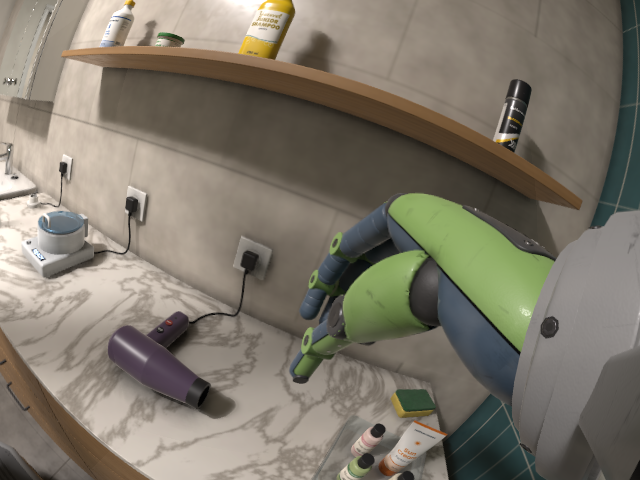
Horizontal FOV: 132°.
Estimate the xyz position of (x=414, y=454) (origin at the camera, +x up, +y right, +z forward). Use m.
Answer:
(-0.345, 0.152, 0.334)

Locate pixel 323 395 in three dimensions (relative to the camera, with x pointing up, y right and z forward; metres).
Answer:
(-0.325, 0.007, 0.517)

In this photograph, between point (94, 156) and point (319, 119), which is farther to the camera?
point (94, 156)

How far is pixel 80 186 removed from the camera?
28.03 inches

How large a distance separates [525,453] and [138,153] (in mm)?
1264

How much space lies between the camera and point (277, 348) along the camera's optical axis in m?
0.612

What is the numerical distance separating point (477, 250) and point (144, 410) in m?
0.499

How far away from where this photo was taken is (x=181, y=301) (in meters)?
0.628

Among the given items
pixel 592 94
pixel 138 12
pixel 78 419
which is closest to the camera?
pixel 78 419

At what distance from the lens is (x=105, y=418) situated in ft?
0.894

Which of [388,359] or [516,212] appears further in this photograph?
[388,359]

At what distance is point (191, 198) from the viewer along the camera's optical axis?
0.640m

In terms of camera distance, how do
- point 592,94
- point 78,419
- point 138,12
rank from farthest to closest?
1. point 138,12
2. point 592,94
3. point 78,419

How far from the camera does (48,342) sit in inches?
12.44

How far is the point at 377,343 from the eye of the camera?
64.8cm

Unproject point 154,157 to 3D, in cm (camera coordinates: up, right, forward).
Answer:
(22.2, -44.6, 63.2)

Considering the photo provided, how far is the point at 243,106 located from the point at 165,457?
688mm

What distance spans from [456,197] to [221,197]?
0.531 m

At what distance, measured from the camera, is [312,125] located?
21.67 inches

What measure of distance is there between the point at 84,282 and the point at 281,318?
524 millimetres

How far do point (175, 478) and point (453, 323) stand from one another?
1.418ft

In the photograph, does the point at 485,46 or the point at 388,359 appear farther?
the point at 388,359

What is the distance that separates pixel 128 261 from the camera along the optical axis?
0.672 metres
